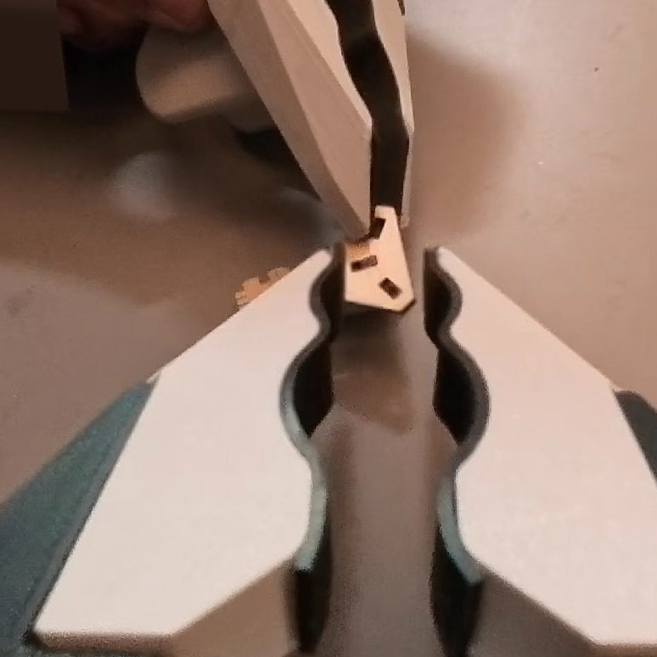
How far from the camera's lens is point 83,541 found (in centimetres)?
7.6

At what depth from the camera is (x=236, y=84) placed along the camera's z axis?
0.167 meters

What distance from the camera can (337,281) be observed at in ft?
0.410

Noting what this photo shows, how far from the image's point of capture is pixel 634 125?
0.191 metres

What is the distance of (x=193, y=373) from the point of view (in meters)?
0.099

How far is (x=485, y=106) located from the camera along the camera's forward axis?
7.99 inches

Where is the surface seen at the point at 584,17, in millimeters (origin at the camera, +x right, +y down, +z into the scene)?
(82, -99, 207)

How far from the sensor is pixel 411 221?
19.4 centimetres

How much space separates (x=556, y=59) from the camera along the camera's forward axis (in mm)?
204

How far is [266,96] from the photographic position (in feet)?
0.509

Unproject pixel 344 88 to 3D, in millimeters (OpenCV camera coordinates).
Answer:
(4, -55, 154)
